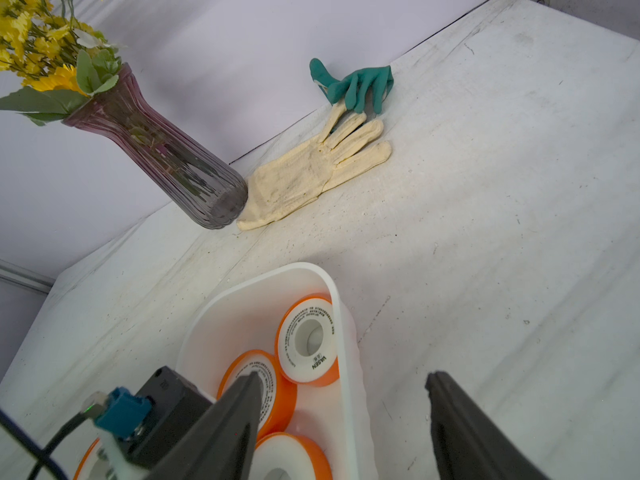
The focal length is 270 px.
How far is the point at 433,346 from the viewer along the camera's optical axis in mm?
214

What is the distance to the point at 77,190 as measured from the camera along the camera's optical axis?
57.2 centimetres

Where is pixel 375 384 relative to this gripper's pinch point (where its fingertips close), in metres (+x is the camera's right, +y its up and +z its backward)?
(0.039, -0.063, -0.127)

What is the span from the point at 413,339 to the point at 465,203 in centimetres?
13.7

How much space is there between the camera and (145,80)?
0.442m

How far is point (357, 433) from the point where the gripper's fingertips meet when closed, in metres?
0.090

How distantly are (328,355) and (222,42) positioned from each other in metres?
0.446

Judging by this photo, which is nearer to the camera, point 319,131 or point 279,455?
point 279,455

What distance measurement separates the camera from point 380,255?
282 mm

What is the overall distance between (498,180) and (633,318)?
142 millimetres

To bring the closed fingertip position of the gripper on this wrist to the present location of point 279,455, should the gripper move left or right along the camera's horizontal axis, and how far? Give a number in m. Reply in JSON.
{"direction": "left", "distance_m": 0.038}

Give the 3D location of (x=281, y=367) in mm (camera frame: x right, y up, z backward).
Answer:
(-33, -105, -246)

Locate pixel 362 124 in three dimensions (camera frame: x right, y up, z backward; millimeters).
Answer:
(64, 160, -390)

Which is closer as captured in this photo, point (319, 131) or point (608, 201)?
point (608, 201)

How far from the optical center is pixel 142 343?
41.2cm

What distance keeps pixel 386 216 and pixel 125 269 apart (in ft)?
1.752

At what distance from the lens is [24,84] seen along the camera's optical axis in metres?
0.313

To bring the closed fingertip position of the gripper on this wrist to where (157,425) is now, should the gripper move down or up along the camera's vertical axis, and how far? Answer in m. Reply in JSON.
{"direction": "down", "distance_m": 0.036}

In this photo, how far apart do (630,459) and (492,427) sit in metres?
0.161

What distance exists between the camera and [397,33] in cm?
43.4

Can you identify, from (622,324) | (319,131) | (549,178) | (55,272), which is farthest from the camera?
(55,272)

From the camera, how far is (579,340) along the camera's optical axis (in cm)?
17.0

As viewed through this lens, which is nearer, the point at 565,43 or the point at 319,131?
the point at 565,43

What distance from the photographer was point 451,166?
0.961ft

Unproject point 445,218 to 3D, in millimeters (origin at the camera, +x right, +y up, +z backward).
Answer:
(129, 21, -265)

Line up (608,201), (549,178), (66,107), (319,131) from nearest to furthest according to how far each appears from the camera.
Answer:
(608,201), (549,178), (66,107), (319,131)

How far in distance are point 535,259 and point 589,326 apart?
54 mm
